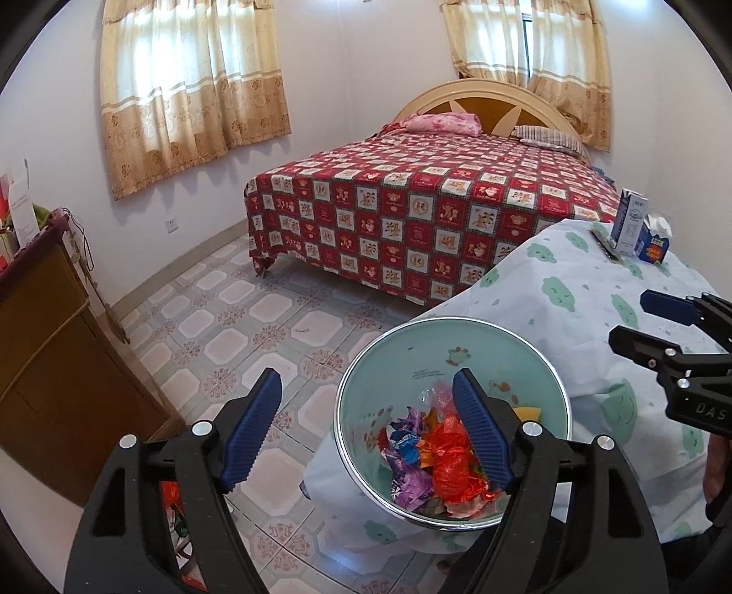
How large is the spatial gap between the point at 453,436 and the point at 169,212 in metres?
2.042

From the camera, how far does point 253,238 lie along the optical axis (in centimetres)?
135.8

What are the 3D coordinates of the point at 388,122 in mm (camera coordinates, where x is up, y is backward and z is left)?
(1891, -2558, -228)

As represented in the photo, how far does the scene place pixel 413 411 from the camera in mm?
342

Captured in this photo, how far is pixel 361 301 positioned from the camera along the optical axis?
130.8 centimetres

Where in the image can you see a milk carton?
(632, 222)

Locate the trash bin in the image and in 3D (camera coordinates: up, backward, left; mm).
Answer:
[389, 361], at (-68, -311, -26)

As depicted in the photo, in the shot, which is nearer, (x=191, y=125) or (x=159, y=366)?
(x=159, y=366)

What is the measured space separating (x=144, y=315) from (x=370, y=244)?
4.839 ft

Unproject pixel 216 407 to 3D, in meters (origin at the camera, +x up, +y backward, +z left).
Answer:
(-0.396, -0.888, 0.556)

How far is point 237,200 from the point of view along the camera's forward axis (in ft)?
6.467

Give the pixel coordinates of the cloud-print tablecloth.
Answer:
(563, 293)

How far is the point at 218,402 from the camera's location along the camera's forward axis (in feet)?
2.974

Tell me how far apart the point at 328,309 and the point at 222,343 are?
20.45 inches

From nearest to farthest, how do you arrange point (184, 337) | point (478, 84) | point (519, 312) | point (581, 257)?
point (519, 312) < point (581, 257) < point (184, 337) < point (478, 84)

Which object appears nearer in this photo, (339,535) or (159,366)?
(339,535)

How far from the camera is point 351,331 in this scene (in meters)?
1.165

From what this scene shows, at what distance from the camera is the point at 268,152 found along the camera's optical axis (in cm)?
204.3

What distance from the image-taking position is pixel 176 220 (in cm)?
157.8

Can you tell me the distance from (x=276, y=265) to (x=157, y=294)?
2.961 ft
